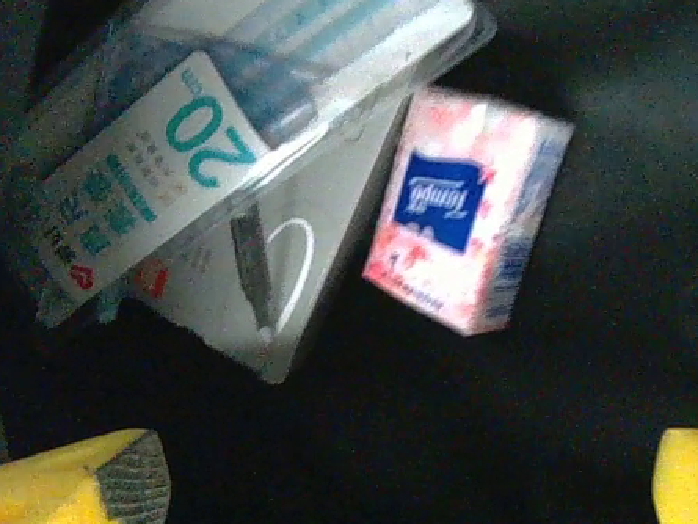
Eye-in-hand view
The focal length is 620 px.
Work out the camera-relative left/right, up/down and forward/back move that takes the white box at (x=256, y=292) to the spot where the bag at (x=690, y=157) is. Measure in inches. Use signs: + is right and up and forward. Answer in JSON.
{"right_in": 5.9, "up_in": 1.9, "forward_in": -2.4}
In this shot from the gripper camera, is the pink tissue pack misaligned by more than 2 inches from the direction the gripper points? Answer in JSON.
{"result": false}
